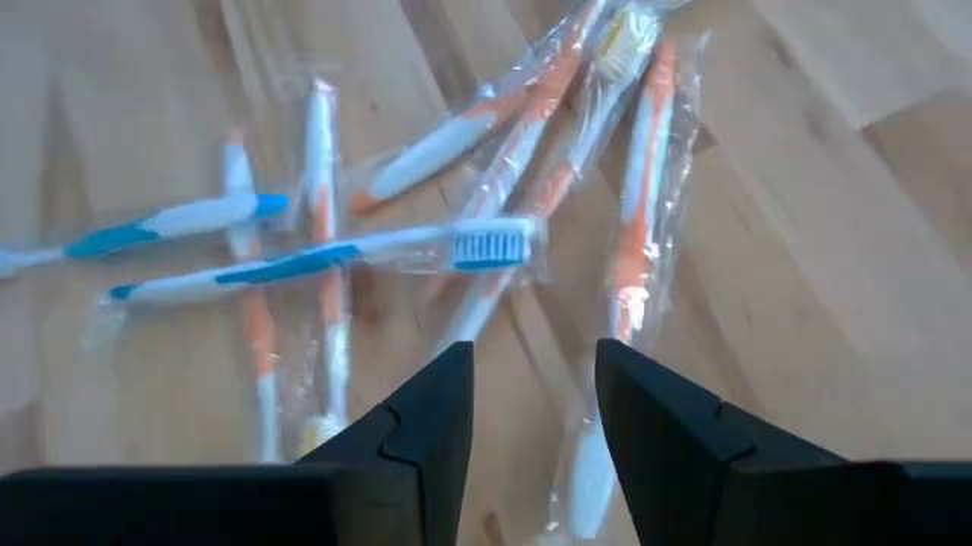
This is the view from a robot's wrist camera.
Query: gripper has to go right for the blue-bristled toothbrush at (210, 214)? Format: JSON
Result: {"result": false}
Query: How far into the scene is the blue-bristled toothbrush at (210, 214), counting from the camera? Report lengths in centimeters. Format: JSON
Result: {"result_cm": 20.7}
